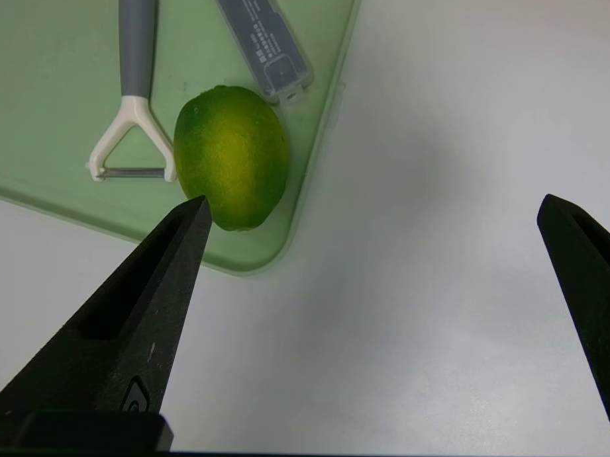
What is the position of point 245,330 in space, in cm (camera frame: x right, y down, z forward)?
(-3.9, 6.8, 29.1)

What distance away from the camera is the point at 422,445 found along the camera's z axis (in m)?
0.26

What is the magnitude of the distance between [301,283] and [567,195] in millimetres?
172

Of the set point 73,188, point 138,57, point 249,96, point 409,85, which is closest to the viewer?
point 249,96

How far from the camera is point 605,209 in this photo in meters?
0.24

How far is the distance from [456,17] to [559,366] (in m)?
0.22

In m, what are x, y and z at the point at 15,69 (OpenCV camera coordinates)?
(-0.222, -0.123, 0.345)

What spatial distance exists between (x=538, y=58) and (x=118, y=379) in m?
0.28

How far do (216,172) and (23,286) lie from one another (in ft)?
0.68

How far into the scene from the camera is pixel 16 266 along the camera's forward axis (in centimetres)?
33.9

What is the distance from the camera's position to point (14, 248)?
34.0 cm

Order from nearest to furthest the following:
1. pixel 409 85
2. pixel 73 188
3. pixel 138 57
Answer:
pixel 409 85, pixel 138 57, pixel 73 188

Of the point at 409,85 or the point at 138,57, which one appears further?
the point at 138,57

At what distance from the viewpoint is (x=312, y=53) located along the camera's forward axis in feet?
0.94

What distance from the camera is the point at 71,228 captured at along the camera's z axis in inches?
12.92

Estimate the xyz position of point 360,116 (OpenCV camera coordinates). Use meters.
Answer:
(0.037, -0.073, 0.278)

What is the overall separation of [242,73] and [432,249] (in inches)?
6.88

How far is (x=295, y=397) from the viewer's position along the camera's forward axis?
0.28 m

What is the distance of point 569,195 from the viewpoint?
24.5 cm

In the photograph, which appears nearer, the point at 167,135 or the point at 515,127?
the point at 515,127

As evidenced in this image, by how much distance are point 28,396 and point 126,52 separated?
0.29m

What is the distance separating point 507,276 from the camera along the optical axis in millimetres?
251

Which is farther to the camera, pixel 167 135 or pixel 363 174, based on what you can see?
pixel 167 135
